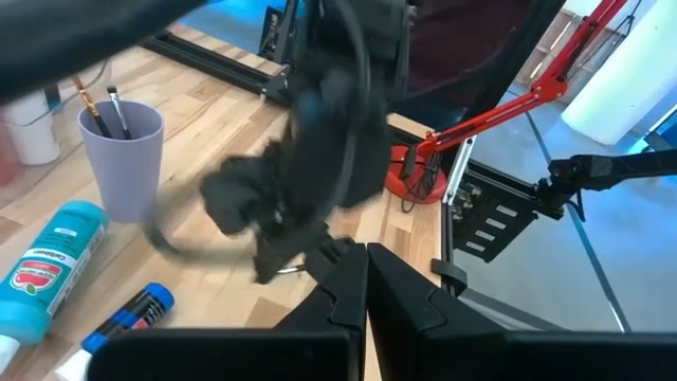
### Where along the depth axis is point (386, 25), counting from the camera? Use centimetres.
Maybe 23.8 centimetres.

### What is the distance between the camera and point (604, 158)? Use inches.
Maybe 25.7 inches.

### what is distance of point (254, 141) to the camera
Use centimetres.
Roughly 61.6 centimetres from the viewpoint.

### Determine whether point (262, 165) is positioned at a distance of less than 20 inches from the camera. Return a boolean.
True

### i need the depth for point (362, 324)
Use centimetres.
About 6.0 centimetres from the camera.

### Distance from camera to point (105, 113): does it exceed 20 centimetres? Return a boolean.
True

